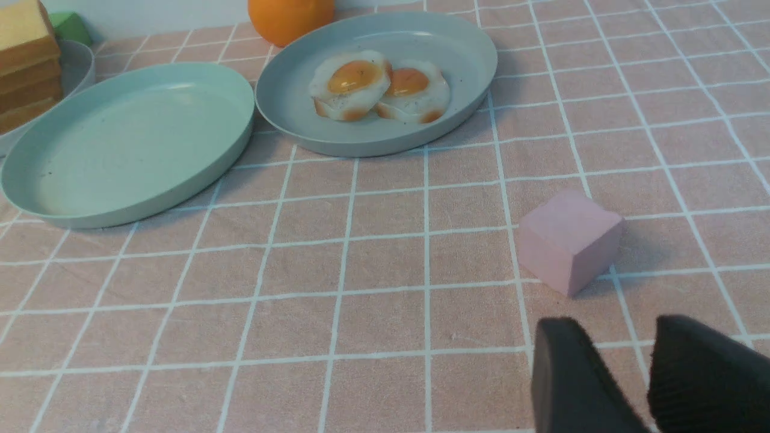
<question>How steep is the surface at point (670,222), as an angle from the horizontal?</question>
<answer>0 degrees.</answer>
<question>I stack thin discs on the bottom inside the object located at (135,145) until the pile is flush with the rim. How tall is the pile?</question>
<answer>17 millimetres.</answer>
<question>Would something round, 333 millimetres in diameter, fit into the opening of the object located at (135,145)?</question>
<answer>No.</answer>
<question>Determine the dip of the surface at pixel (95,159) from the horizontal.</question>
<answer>1 degree.</answer>
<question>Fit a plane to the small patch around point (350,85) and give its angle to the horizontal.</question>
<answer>17 degrees.</answer>
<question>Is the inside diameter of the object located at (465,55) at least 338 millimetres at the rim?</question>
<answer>No.</answer>
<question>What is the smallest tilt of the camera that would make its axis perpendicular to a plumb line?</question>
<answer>44 degrees.</answer>
